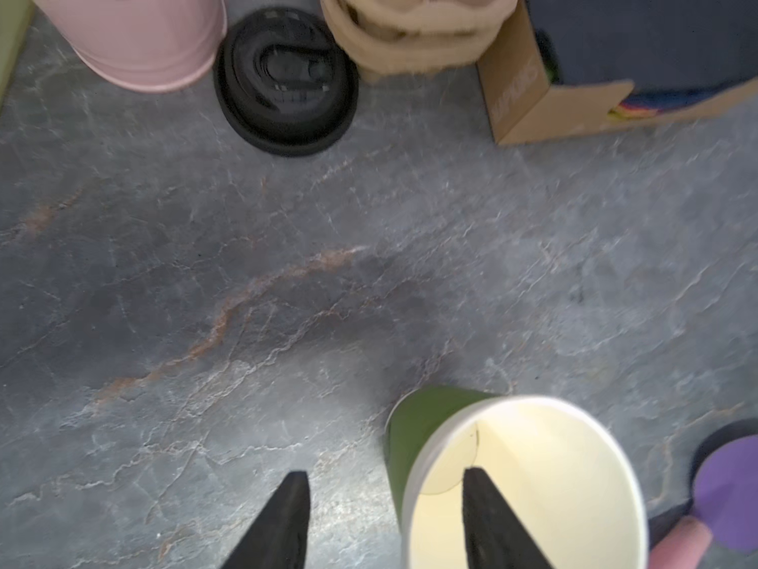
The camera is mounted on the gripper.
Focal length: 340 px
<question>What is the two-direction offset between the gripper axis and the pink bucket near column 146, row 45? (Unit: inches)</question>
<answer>left by 4.8 in and up by 4.7 in</answer>
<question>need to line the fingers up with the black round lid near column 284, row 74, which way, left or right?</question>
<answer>left</answer>
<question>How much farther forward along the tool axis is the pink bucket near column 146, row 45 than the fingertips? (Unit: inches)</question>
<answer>6.2 in</answer>
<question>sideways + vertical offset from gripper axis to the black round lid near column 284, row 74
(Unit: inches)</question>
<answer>left by 2.2 in and up by 4.3 in</answer>
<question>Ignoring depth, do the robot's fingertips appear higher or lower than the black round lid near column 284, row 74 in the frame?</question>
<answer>lower</answer>
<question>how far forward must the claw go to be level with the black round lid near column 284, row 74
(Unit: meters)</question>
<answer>0.185 m</answer>
